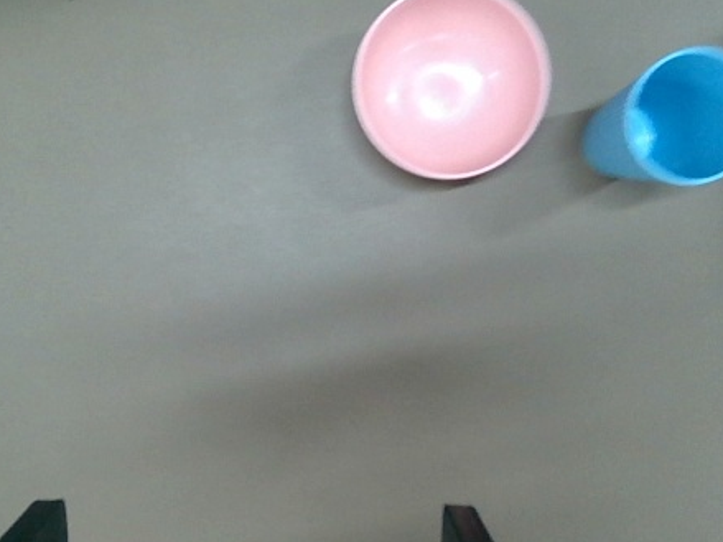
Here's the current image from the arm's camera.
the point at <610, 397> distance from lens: 54 cm
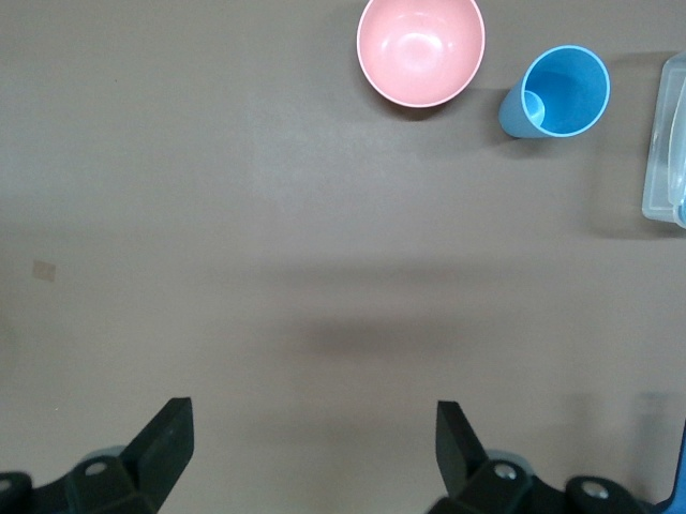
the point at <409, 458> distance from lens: 56 cm
